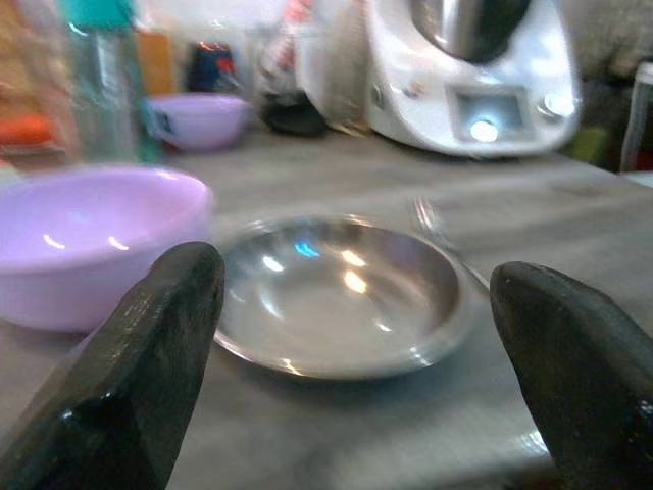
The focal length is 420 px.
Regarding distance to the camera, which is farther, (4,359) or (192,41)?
(192,41)

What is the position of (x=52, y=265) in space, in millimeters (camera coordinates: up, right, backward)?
(-9, -121, -180)

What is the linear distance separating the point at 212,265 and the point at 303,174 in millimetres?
427

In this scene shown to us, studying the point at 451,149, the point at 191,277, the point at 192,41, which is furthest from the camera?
the point at 192,41

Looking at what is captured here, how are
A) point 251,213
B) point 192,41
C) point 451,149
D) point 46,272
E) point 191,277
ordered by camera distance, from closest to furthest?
point 191,277 < point 46,272 < point 251,213 < point 451,149 < point 192,41

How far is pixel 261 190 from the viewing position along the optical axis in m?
0.454

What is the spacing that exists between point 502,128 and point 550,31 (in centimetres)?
19.1

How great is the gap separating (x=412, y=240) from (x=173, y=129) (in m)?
0.397

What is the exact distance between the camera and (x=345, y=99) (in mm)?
754

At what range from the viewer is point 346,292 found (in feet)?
0.888

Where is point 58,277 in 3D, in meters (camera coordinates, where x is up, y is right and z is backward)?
(-0.014, -0.121, -0.184)

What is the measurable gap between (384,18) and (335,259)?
441 mm

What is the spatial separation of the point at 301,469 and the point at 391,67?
1.708 ft

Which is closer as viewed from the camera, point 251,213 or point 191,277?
point 191,277

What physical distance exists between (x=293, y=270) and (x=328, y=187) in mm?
203

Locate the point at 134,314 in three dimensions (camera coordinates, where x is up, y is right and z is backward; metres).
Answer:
(-0.011, -0.032, -0.066)

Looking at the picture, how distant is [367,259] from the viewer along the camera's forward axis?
0.946 ft

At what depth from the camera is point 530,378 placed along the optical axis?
8.4 centimetres

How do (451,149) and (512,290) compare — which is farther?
(451,149)

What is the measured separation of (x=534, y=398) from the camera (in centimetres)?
8.2

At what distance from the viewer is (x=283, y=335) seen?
0.773 ft

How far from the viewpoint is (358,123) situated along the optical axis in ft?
2.461

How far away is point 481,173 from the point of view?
0.529 metres
